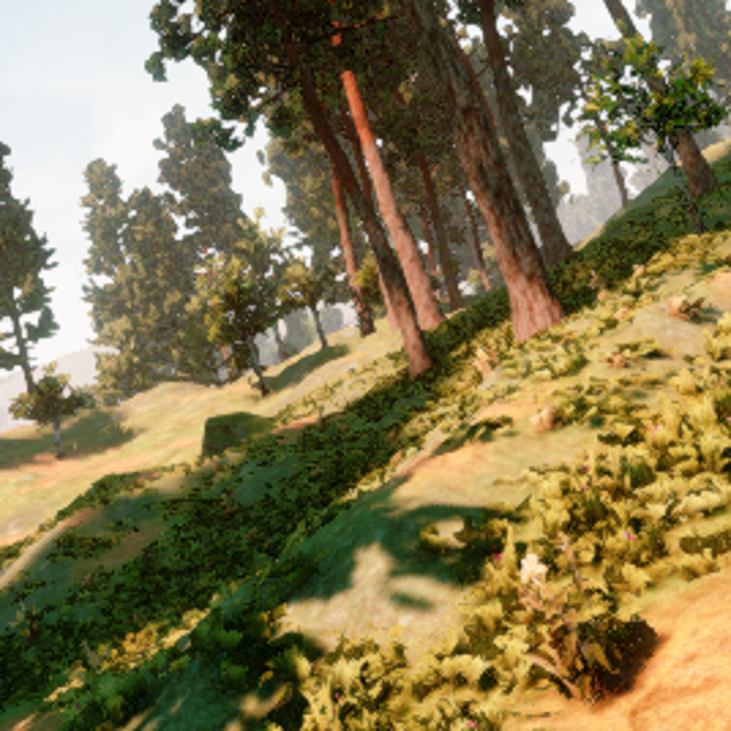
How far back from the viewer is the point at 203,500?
25440mm

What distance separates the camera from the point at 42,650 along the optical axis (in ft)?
63.6

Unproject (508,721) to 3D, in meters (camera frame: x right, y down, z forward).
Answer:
(0.80, 1.98, 5.63)

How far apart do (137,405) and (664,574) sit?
54.4m

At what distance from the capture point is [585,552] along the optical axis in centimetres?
717

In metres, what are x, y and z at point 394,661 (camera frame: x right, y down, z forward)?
(0.18, 2.08, 6.98)

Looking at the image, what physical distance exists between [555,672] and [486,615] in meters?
1.41

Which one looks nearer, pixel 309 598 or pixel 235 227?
pixel 309 598

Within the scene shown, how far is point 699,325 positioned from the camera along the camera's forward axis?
1158cm

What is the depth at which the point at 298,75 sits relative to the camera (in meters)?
25.7

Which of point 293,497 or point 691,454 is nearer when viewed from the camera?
point 691,454

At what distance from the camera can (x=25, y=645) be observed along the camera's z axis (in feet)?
66.8

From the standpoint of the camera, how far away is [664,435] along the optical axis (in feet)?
27.8

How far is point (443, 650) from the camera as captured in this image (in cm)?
687

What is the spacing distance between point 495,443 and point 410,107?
4736 centimetres

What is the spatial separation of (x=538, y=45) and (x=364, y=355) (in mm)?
44730

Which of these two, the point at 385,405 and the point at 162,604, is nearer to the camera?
the point at 162,604

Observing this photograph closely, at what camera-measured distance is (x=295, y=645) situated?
751 cm

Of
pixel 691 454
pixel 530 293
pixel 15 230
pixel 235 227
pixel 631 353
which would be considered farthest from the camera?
pixel 235 227

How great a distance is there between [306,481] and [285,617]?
48.4 feet

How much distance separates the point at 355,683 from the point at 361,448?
16.5 meters

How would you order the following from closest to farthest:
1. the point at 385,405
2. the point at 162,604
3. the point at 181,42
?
the point at 162,604 < the point at 385,405 < the point at 181,42

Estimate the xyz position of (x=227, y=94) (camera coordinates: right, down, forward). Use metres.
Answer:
(-4.34, -8.55, 26.02)
